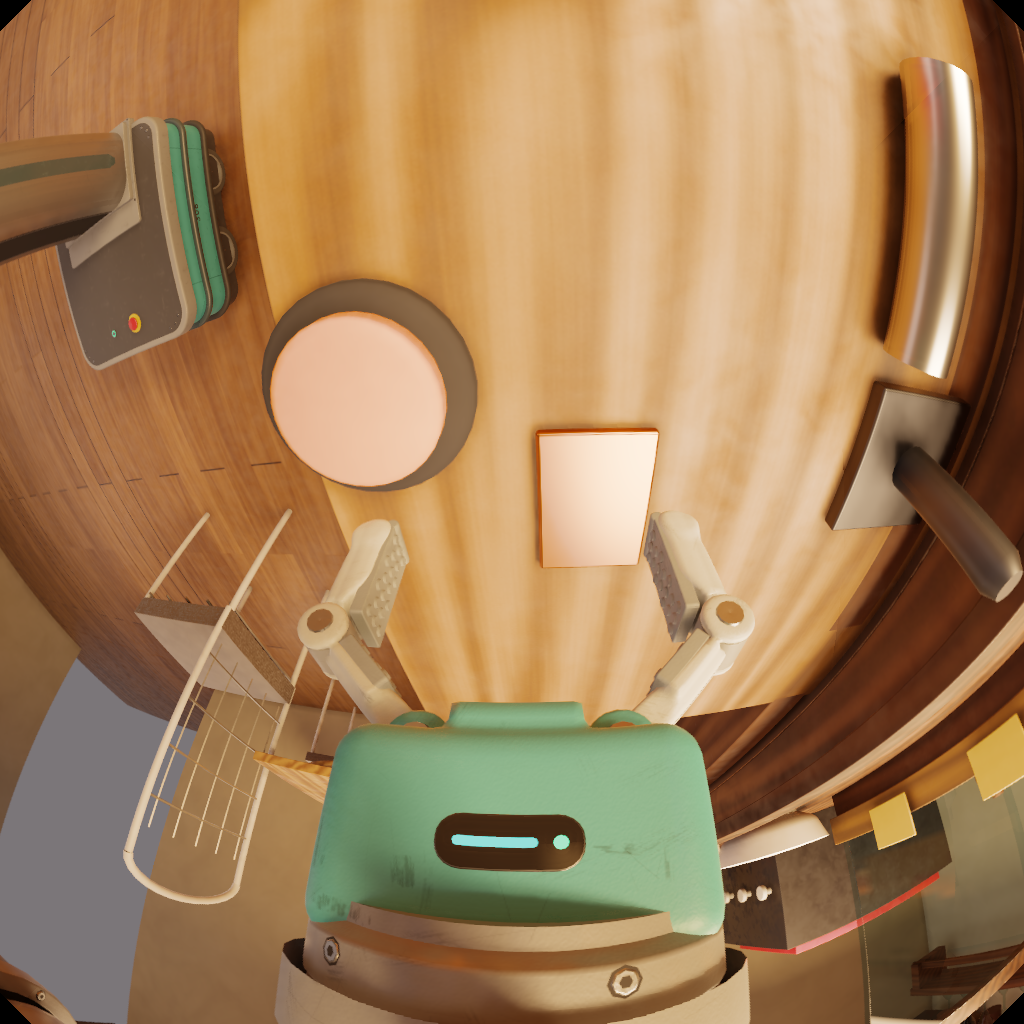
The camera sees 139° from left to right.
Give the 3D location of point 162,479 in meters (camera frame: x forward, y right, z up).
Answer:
(1.267, -1.377, 0.128)

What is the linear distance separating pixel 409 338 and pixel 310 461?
3.03 inches

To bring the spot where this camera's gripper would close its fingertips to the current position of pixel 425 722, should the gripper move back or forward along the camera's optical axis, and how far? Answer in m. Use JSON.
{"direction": "back", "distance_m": 0.052}

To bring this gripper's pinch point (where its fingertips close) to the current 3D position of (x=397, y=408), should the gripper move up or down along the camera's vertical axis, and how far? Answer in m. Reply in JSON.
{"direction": "up", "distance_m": 0.050}

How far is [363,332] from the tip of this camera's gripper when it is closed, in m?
0.102

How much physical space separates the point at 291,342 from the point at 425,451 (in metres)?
0.077

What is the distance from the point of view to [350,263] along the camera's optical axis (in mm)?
150

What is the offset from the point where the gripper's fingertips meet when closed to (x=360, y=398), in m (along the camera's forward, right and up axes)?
(0.045, -0.067, 0.054)

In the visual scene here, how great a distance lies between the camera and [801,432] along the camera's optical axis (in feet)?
0.623

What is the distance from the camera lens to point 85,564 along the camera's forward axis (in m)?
1.681

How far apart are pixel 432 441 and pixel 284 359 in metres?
0.076

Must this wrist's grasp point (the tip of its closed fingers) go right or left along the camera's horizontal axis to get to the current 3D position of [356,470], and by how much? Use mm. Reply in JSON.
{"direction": "left", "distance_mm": 76}

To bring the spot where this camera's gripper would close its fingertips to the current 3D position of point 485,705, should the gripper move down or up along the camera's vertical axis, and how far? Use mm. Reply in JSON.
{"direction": "down", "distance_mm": 24}

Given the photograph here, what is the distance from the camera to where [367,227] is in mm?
140

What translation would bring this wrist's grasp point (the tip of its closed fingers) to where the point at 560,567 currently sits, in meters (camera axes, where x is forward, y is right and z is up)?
(0.128, 0.025, -0.026)

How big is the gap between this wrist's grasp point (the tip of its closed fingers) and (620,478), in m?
0.104

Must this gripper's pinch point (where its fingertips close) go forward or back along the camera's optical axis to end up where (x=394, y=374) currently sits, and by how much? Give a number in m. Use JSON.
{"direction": "forward", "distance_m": 0.039}

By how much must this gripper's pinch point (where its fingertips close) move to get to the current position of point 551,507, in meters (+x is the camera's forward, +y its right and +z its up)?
(0.100, 0.017, 0.009)

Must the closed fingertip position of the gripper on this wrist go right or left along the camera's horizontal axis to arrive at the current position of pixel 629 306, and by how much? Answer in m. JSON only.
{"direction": "right", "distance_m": 0.046}

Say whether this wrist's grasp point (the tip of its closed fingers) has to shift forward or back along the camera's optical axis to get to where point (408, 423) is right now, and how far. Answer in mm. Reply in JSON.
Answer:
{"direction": "forward", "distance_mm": 53}
